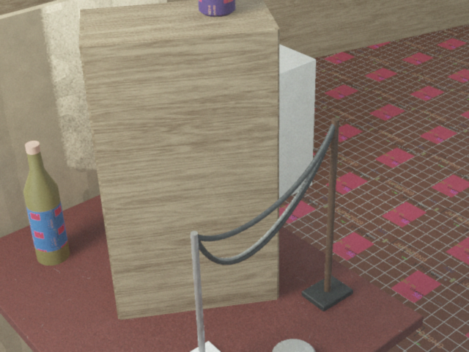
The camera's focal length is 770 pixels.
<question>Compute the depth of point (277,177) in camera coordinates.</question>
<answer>1.50 metres from the camera.</answer>
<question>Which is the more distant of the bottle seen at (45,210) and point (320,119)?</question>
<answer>Point (320,119) is farther.</answer>
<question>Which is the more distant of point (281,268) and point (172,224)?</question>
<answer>Point (281,268) lies farther out.</answer>
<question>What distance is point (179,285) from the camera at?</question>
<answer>Point (179,285) sits about 1.60 metres away.</answer>
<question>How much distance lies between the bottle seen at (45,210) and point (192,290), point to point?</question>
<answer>About 0.38 metres, straight-line.</answer>
